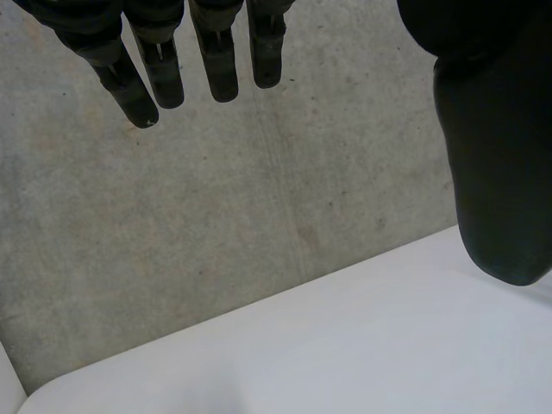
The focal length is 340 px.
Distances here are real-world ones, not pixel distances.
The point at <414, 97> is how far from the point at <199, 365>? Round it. Between the point at <199, 365> and the point at <414, 97>, the distance is 71 cm.
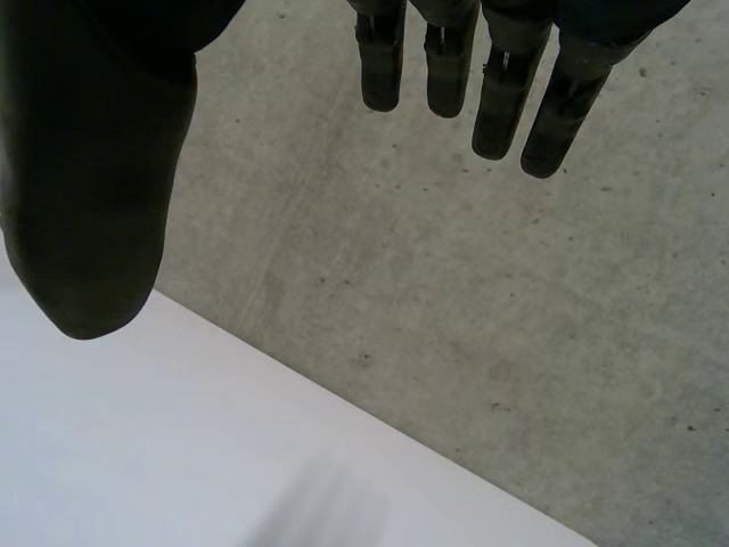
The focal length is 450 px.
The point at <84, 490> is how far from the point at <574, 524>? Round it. Between the point at <574, 524> and the point at <84, 490>, the distance is 63 cm.
